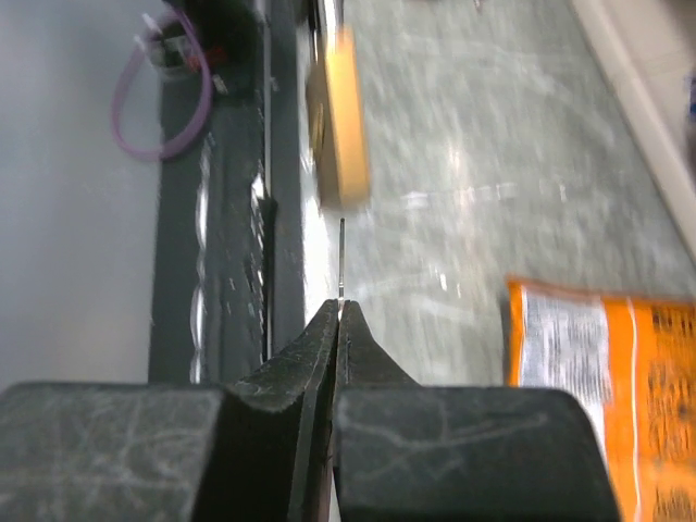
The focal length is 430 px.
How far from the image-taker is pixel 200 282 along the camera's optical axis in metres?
0.43

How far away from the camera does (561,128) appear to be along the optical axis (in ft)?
1.39

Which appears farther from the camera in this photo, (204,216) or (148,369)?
(204,216)

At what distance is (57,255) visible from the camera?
46.5cm

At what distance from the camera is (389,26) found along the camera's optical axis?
48.8 cm

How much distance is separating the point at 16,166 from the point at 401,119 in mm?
463

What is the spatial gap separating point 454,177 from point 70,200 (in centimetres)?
42.8

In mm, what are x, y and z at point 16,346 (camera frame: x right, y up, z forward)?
(-354, -91, 441)

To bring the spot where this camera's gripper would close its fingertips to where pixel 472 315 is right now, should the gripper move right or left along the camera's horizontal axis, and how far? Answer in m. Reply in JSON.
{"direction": "right", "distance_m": 0.110}

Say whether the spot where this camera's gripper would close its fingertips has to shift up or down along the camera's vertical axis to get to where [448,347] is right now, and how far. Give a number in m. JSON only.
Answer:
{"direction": "down", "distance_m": 0.060}

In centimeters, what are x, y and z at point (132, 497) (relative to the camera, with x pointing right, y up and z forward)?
(-1.5, -1.6, 2.9)

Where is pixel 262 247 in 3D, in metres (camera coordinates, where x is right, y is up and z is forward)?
(-0.095, 0.011, 0.434)

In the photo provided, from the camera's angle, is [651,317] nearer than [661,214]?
Yes

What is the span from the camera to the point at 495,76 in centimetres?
45.0

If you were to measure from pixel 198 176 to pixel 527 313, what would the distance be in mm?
358

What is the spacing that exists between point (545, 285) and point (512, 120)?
17.3cm

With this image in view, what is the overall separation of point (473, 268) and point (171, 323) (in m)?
0.30

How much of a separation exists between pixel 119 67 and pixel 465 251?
47.9 centimetres

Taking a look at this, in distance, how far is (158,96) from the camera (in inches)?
19.91

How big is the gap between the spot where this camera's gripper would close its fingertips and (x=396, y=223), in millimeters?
280

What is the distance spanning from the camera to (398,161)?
17.27 inches

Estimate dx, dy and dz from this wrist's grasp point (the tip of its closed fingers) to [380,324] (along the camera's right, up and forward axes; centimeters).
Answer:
(2.8, -4.2, 24.5)

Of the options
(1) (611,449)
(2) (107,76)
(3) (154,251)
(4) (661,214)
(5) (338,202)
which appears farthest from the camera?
(2) (107,76)

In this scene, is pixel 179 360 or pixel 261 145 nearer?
pixel 179 360

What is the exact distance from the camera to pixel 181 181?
46.6 cm

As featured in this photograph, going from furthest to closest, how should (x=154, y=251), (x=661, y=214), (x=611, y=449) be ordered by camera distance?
(x=154, y=251) → (x=661, y=214) → (x=611, y=449)

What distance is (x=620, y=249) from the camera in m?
0.38
